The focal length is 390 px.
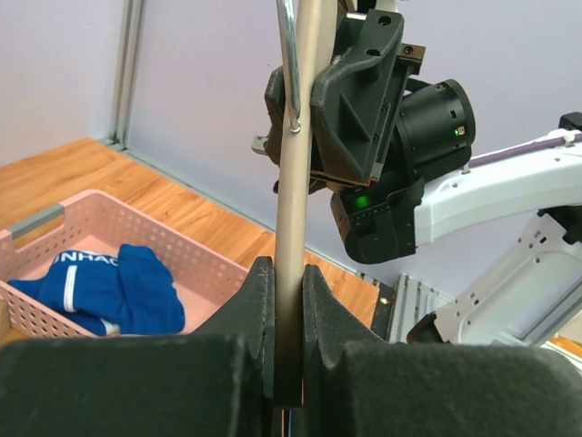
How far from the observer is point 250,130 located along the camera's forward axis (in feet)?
2.73

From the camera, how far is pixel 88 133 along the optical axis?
85.6 centimetres

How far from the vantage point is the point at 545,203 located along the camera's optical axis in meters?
0.35

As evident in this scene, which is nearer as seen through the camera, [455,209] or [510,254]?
[455,209]

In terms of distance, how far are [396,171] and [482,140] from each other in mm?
454

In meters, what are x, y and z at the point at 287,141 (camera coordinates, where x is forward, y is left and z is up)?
(0.143, 0.001, 0.028)

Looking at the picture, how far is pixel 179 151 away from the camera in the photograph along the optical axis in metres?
0.91

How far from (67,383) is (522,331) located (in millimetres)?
939

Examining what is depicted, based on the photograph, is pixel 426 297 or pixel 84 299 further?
pixel 426 297

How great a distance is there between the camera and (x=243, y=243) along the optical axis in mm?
754

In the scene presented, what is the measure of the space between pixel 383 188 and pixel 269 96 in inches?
7.62

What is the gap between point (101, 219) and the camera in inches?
24.25

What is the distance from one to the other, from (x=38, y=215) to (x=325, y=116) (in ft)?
1.63

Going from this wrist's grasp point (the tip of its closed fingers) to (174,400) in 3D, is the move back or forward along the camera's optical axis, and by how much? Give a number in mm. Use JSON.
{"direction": "back", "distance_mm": 114}

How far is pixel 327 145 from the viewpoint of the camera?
18.3cm

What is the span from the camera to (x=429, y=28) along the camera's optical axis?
2.104 ft

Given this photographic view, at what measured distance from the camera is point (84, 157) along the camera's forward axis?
0.80m

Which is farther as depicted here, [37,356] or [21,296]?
[21,296]

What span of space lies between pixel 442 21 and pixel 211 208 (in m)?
0.54

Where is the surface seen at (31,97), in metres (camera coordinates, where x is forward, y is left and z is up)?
(0.682, 0.451, 0.209)

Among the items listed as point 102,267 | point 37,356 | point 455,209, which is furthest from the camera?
point 102,267

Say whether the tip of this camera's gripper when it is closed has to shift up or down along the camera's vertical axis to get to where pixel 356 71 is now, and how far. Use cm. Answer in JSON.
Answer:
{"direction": "up", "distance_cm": 9.5}

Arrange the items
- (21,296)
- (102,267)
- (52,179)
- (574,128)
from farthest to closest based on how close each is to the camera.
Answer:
(52,179), (102,267), (21,296), (574,128)

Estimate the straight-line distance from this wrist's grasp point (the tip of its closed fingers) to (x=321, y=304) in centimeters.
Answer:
4.7

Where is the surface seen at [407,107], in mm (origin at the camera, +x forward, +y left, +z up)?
(297, -89, 84)

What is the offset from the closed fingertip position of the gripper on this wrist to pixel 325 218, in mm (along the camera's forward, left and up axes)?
(710, -73, 21)

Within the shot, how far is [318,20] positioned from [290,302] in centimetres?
11.2
